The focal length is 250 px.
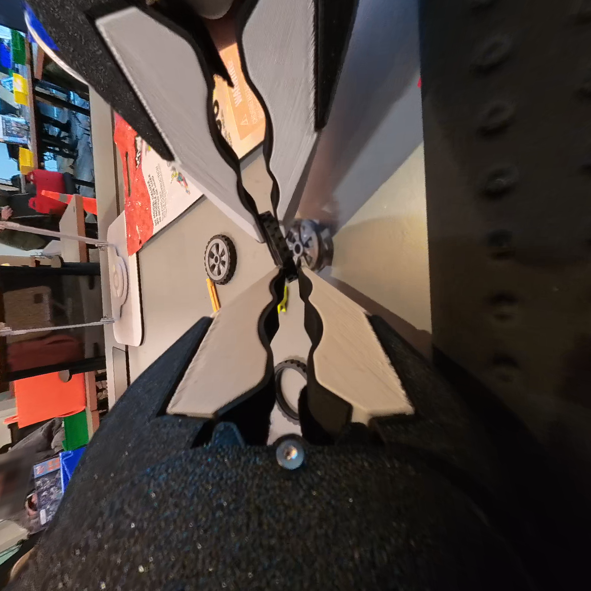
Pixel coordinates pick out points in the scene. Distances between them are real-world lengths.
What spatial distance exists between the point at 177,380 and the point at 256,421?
26 millimetres

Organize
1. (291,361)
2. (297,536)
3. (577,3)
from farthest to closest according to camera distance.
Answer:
(291,361) → (577,3) → (297,536)

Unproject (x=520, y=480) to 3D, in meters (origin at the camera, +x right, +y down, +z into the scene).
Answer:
(0.078, 0.064, 0.086)

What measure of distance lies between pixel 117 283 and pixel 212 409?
1.550 ft

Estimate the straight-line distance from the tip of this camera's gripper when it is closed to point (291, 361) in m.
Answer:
0.067

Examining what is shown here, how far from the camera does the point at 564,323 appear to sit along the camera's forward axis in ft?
0.252

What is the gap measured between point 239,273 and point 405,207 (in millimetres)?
144

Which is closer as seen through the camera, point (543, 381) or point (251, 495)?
point (251, 495)

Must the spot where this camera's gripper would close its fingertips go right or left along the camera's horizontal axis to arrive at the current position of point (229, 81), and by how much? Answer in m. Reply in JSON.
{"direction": "left", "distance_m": 0.029}

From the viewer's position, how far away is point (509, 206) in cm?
8.5

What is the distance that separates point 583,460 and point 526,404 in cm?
1.9

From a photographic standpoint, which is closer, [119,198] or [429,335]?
[429,335]

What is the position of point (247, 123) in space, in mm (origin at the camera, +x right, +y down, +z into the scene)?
(-37, -132, 190)

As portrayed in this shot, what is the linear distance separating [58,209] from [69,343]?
2.352 meters

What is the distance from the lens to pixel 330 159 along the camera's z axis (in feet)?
0.503

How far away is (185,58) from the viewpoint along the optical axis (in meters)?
0.080

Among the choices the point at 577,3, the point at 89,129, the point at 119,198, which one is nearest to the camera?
the point at 577,3

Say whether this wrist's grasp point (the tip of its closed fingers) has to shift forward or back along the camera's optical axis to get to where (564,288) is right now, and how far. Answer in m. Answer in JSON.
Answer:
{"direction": "back", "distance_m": 0.075}

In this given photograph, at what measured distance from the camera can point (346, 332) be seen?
87mm

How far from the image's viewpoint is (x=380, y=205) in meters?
0.134

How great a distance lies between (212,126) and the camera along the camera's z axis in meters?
0.100

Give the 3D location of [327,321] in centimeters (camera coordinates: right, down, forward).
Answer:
(1.2, 1.0, 9.3)

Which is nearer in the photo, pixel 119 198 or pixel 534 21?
pixel 534 21

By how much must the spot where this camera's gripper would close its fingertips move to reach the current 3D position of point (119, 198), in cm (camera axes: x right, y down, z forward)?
(-31.5, -15.8, 29.1)

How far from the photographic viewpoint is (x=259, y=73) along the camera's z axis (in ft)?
0.281

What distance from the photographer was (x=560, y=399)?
0.078 metres
